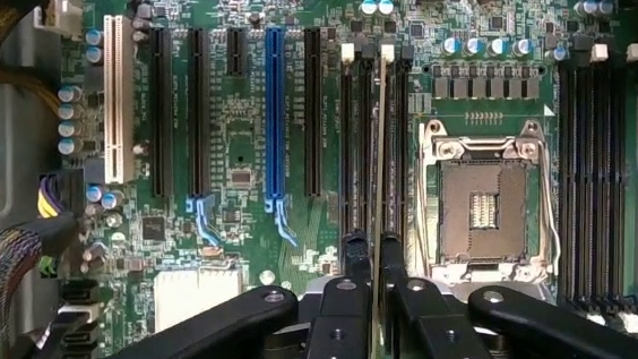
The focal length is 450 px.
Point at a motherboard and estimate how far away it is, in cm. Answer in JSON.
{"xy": [230, 83], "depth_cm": 24.4}
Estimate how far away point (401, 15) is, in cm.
24.8
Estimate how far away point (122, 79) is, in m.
0.23
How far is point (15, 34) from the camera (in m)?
0.22
